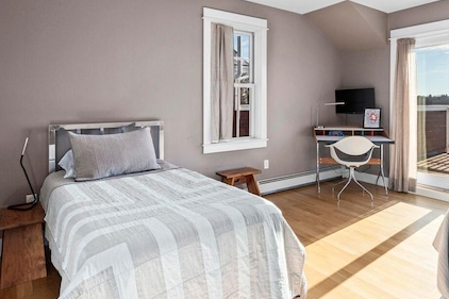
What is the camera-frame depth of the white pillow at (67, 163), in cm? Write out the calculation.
Opposite edges: (68, 150), (70, 178)
Real size across the line of sight: about 24.0 cm
Apparent size = sqrt((70 - 68)^2 + (178 - 150)^2) = 28 px
Focal length: about 330 px
Depth = focal length * real size / apparent size = 330 * 24.0 / 28 = 282.9 cm
